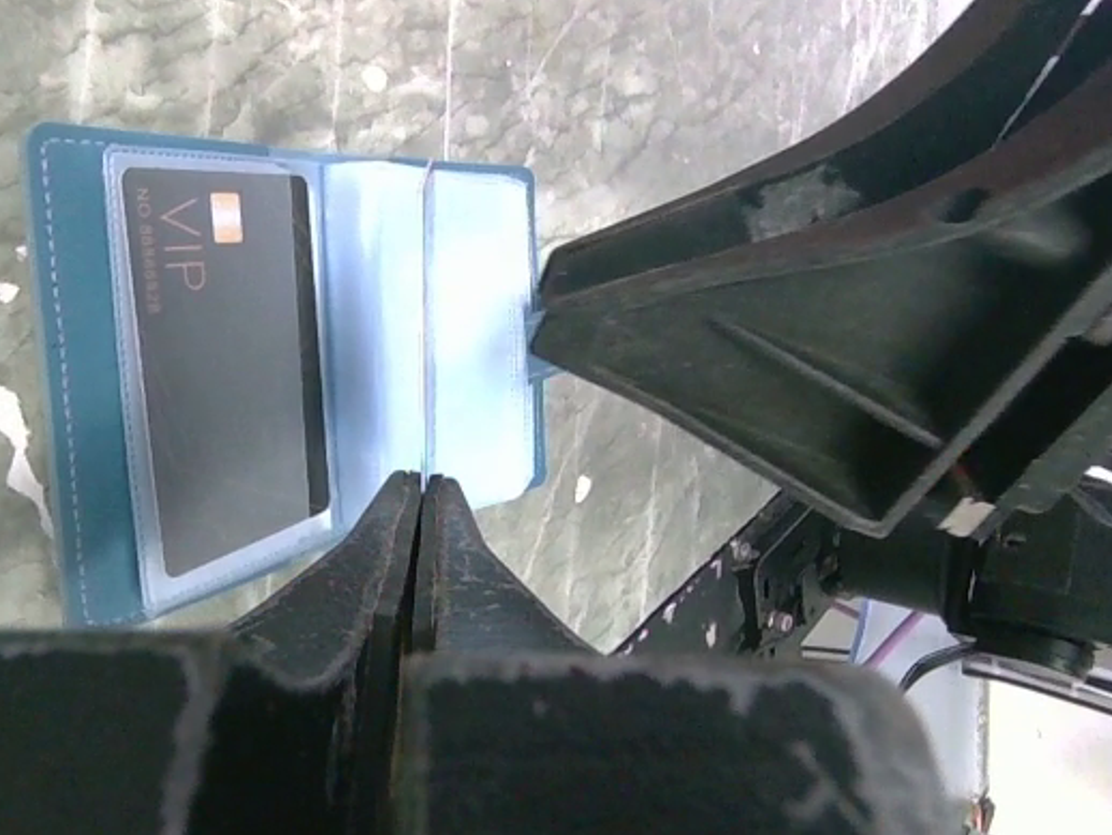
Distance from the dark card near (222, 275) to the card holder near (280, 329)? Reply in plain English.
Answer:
Straight-line distance, the card holder near (280, 329) to the dark card near (222, 275): 2.0 cm.
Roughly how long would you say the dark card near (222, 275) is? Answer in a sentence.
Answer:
The longest measurement of the dark card near (222, 275) is around 8.6 cm.
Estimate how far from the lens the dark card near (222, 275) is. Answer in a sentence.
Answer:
The distance from the camera to the dark card near (222, 275) is 18.6 cm.
